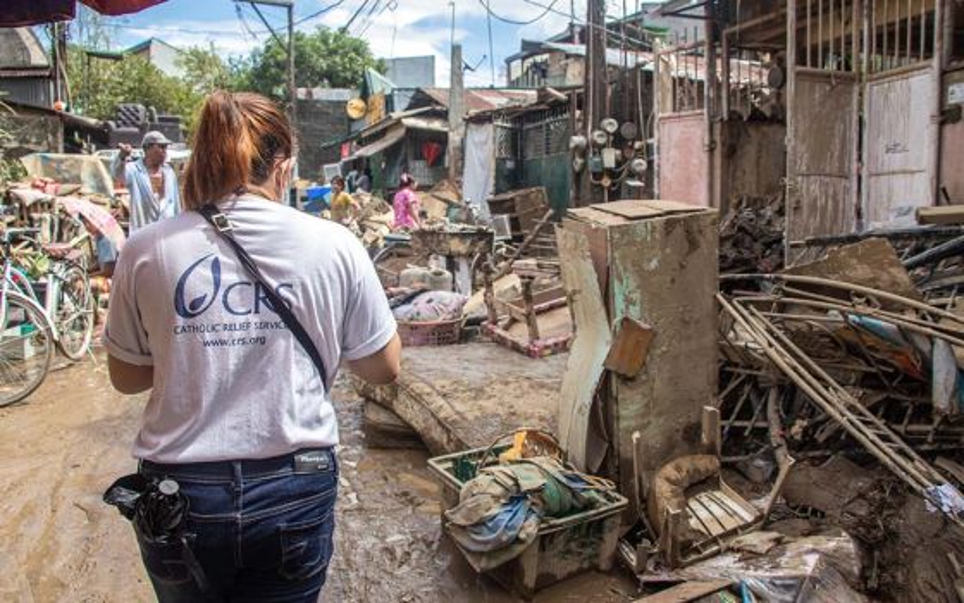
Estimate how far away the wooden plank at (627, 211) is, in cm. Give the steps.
Opposite edges: (594, 209), (661, 209)
Physical size ≈ 31.7 cm
Size in the image = 661 - 594 = 67 px
Focal length ≈ 780 px
Depth = focal length * physical size / size in the image = 780 * 31.7 / 67 = 369.0 cm
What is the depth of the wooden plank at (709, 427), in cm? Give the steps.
Opposite edges: (711, 405), (711, 454)
Physical size ≈ 23.6 cm
Size in the image = 454 - 405 = 49 px
Depth = focal length * physical size / size in the image = 780 * 23.6 / 49 = 375.7 cm
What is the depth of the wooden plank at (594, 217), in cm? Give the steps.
Opposite edges: (568, 208), (624, 224)
Physical size ≈ 27.4 cm
Size in the image = sqrt((624 - 568)^2 + (224 - 208)^2) = 58 px
Depth = focal length * physical size / size in the image = 780 * 27.4 / 58 = 368.5 cm
